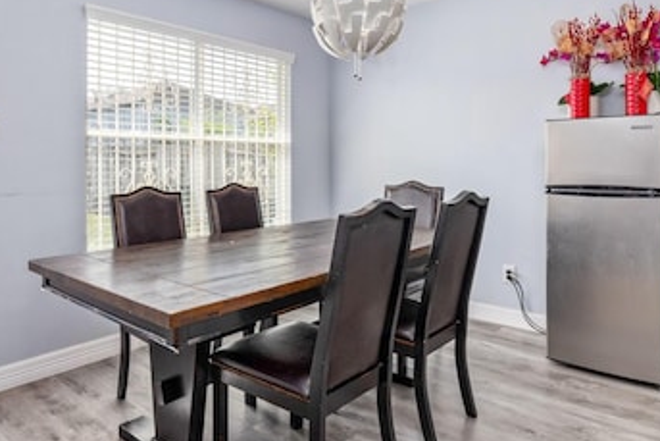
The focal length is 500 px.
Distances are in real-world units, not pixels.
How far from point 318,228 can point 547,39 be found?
212 cm

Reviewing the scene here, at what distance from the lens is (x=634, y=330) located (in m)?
3.11

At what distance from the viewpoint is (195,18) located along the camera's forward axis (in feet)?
11.4

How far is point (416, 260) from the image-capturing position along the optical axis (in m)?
2.45

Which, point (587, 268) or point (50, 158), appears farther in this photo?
point (587, 268)

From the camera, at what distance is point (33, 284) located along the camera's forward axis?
8.64 feet

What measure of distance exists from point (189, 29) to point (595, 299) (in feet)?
10.1

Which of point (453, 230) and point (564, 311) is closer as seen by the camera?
point (453, 230)

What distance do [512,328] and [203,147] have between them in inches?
103

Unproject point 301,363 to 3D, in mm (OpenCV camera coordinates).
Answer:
(-119, 491, 1836)

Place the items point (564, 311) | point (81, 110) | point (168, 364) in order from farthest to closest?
point (564, 311), point (81, 110), point (168, 364)

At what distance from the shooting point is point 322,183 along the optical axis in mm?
4829

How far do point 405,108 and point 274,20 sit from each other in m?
1.36

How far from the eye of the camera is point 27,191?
2584 millimetres

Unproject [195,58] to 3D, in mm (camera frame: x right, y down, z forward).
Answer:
(-1012, -1205, 3531)

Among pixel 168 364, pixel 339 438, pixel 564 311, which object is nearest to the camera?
pixel 168 364

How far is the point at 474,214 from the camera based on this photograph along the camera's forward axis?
2396mm

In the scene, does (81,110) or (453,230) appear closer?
(453,230)

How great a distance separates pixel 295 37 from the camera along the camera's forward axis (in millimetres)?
4425

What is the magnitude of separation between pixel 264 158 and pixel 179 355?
2.57 meters

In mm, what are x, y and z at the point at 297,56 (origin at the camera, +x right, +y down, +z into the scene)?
(-319, -1498, 4458)

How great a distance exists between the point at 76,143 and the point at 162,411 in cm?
167

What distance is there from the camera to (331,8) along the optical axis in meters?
2.11
